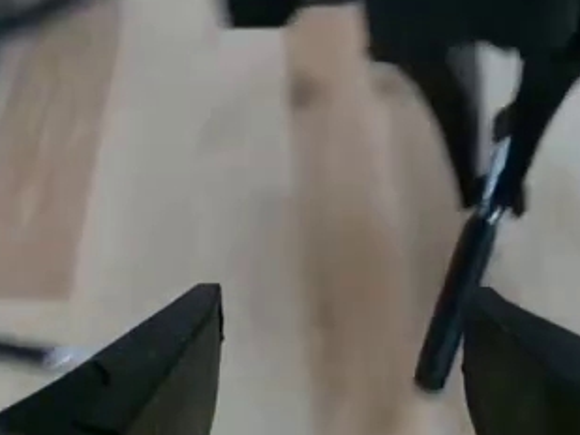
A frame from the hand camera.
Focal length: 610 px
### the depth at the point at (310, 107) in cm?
29.8

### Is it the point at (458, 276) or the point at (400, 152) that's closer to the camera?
point at (458, 276)

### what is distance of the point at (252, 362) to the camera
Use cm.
21.7

